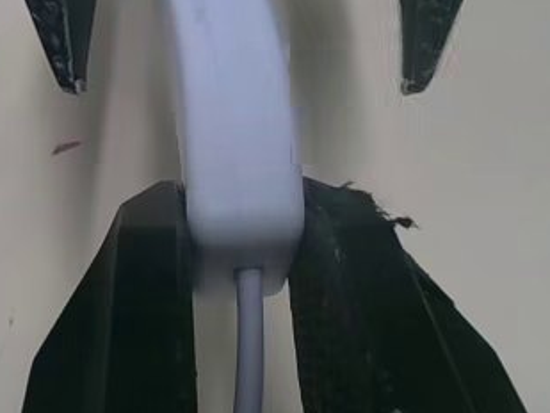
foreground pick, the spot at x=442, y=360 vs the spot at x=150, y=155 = spot at x=442, y=360
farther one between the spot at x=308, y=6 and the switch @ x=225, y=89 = spot at x=308, y=6
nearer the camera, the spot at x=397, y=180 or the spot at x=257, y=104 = spot at x=257, y=104
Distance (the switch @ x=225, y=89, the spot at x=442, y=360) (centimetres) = 3.9
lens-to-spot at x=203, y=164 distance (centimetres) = 8.1
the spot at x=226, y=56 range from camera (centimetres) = 8.8
